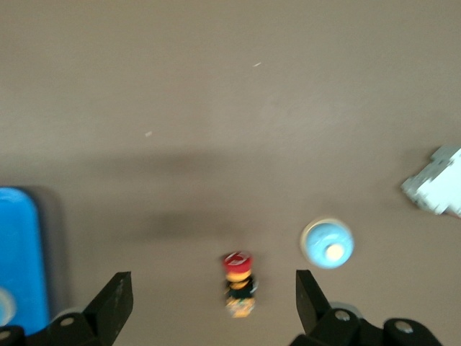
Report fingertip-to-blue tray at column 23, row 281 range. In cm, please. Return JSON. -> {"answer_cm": 38.5}
